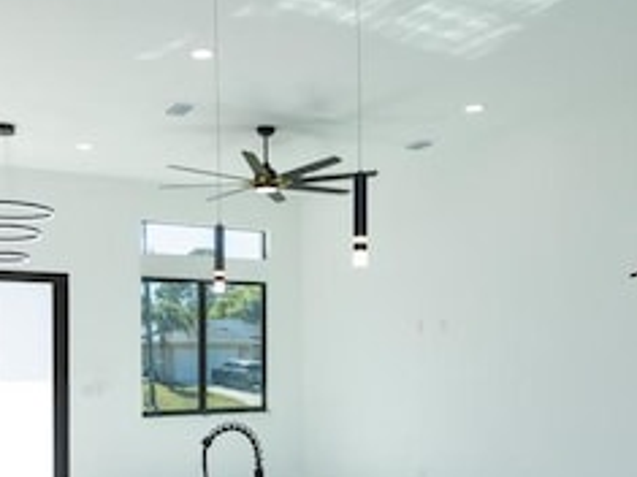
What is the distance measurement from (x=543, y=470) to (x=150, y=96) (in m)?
3.91

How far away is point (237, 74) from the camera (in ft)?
16.6

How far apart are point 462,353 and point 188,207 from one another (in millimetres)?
3143

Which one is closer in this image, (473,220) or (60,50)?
(60,50)

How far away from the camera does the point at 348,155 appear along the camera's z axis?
710cm

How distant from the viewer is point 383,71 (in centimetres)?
510

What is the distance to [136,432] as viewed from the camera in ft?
24.8

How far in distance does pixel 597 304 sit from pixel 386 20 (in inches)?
104

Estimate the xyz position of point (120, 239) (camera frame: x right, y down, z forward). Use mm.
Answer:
(-1950, 31, 7713)

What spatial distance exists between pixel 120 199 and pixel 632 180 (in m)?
4.57

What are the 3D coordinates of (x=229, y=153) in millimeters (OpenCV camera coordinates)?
(-788, -705, 6937)

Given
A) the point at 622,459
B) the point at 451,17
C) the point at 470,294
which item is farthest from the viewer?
the point at 470,294

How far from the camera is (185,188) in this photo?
24.4 ft

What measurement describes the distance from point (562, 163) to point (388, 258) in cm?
204

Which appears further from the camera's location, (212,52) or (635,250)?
(635,250)

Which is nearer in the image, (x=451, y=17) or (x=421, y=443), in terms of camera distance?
(x=451, y=17)

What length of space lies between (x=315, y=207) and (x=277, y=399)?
6.91 ft

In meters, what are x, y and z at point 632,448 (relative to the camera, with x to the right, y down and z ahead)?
(2.08, 1.42, 5.40)

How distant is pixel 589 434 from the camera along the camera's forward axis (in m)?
5.68

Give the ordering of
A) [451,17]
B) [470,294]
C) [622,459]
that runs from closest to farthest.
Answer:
[451,17]
[622,459]
[470,294]

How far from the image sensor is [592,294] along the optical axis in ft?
18.9

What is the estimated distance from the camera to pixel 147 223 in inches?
311

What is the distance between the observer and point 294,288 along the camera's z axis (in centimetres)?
879
